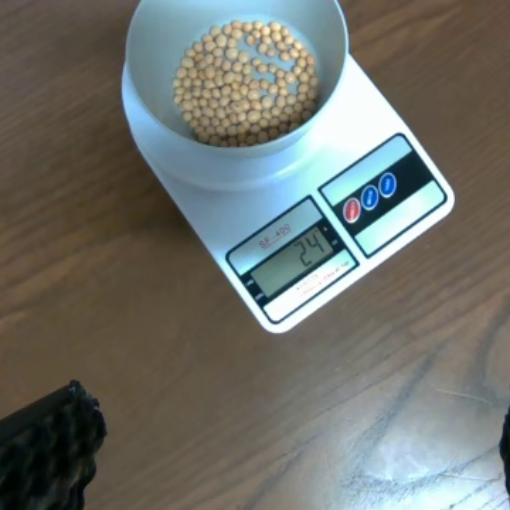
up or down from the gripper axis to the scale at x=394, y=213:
Down.
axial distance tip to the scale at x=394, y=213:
21.0 centimetres.
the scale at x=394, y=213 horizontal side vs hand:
Right.
